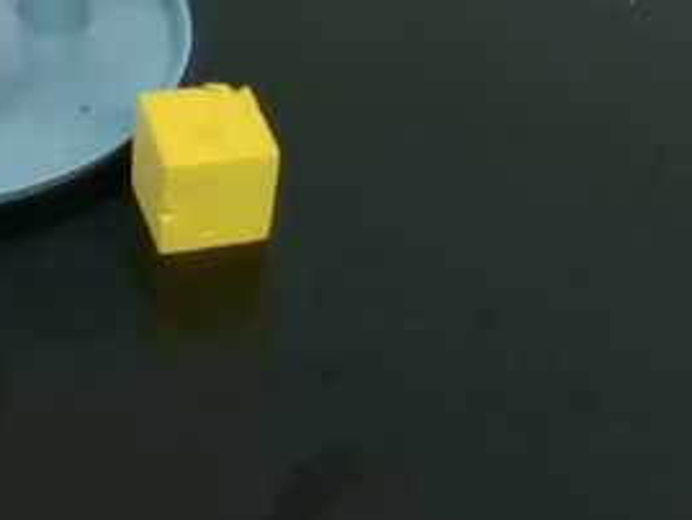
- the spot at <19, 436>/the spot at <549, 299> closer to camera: the spot at <19, 436>
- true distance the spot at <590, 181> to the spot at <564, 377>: 2.9 inches
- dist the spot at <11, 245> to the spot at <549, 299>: 5.2 inches
